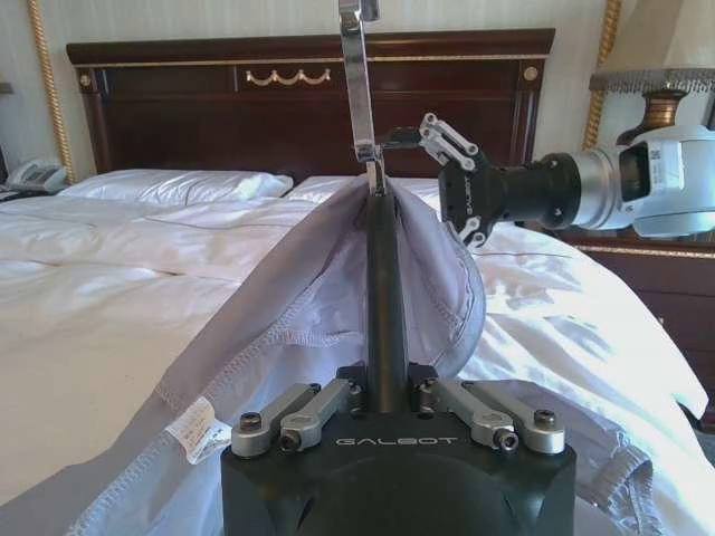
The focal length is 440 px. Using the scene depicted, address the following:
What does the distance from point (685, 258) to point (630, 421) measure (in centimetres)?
93.0

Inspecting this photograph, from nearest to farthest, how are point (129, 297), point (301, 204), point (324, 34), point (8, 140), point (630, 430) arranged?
point (630, 430) → point (129, 297) → point (301, 204) → point (324, 34) → point (8, 140)

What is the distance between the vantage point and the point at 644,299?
4.099 ft

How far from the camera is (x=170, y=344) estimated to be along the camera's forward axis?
24.25 inches

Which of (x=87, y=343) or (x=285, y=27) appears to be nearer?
(x=87, y=343)

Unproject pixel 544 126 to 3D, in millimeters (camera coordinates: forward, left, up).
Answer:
(1657, -699, 557)

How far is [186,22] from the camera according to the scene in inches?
71.28

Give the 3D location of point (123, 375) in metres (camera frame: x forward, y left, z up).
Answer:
(0.546, 0.295, -0.127)

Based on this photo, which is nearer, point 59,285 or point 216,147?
point 59,285

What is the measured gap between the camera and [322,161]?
183.3cm

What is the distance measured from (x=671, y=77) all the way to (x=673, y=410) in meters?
1.126

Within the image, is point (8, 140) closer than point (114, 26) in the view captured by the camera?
No

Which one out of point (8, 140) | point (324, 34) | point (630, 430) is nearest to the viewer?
point (630, 430)

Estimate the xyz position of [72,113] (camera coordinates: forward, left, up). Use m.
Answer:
(2.050, 1.352, 0.756)

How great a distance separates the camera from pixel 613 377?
554 mm

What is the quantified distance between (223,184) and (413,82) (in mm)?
810

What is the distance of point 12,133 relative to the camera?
214.8cm

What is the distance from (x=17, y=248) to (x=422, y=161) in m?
1.335

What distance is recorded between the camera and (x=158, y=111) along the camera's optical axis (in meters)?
1.907

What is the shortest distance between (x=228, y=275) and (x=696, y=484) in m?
0.751

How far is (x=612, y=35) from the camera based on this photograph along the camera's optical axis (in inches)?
59.53

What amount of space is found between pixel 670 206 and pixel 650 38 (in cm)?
124.1

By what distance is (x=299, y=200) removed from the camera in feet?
4.140
